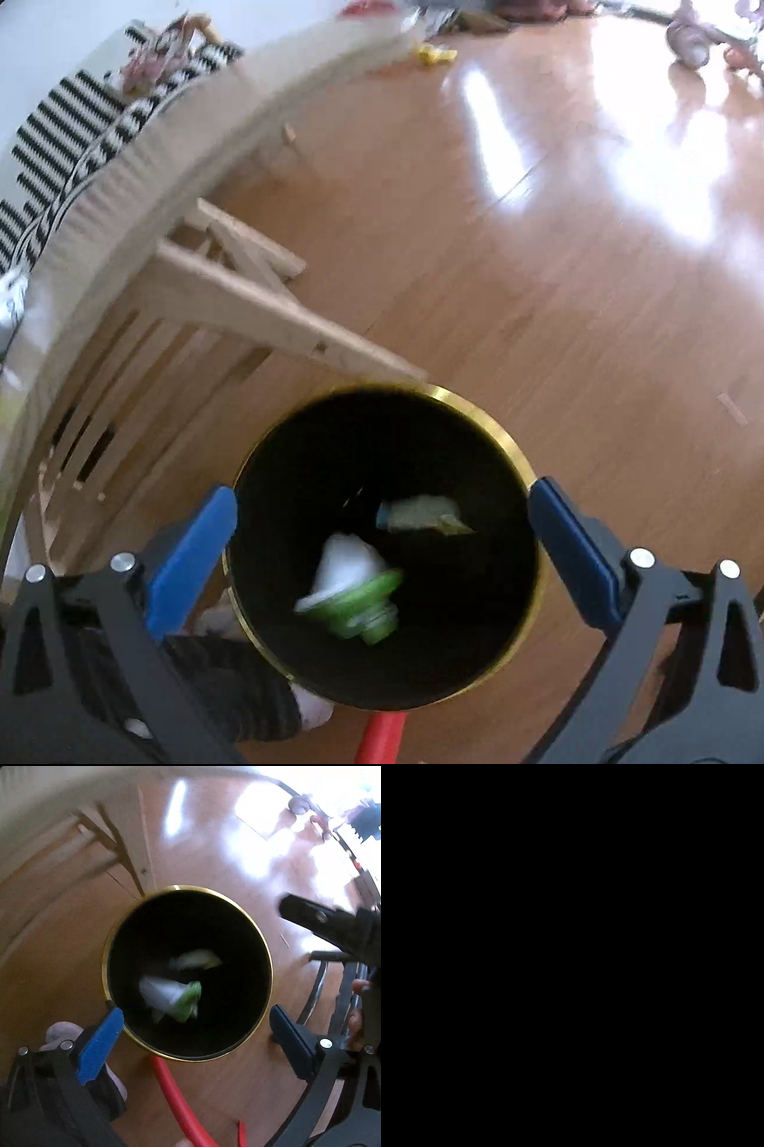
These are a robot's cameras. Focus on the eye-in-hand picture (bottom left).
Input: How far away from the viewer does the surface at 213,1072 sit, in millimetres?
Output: 435 millimetres
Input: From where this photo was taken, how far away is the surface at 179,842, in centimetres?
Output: 54.7 centimetres
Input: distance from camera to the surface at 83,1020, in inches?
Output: 12.3 inches
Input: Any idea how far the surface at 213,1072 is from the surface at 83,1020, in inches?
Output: 14.6 inches
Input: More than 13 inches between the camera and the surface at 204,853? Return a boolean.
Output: True
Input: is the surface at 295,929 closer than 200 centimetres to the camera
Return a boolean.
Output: True
